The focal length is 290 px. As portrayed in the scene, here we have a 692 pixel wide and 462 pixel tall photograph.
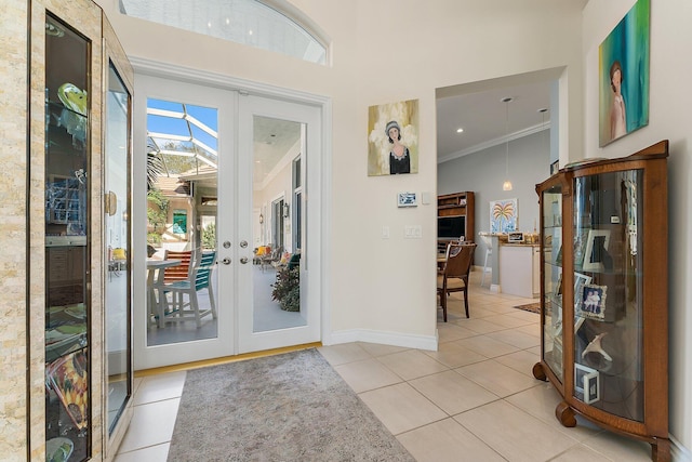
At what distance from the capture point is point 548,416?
185cm

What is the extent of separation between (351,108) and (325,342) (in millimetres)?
2421

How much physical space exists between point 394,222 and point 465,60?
1670 millimetres

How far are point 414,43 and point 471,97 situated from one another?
114 inches

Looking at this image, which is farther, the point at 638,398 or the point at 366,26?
the point at 366,26

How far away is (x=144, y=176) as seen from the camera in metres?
2.41

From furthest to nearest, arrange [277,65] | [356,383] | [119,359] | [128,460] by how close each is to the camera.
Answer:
[277,65] → [356,383] → [119,359] → [128,460]

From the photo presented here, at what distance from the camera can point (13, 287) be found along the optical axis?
91cm

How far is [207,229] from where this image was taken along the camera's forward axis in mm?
2623

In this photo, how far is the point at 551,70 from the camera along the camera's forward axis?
258 centimetres

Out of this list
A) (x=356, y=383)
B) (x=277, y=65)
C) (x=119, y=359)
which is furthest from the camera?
(x=277, y=65)

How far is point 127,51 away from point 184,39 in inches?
17.0

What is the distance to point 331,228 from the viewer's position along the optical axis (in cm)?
297

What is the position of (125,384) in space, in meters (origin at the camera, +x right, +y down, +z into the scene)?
(-1.41, 0.98, 1.88)

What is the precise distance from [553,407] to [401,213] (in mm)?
1876

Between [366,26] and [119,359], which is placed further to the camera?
[366,26]

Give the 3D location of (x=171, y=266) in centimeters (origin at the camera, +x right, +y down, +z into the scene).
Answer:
(-152, 31, 257)

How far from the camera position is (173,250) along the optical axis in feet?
8.38

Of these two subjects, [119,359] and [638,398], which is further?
[119,359]

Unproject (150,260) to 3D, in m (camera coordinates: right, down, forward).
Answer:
(-1.63, 0.24, 2.46)

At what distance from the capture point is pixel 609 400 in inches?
63.8

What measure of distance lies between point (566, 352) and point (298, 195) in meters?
2.49

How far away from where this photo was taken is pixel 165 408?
1.92 m
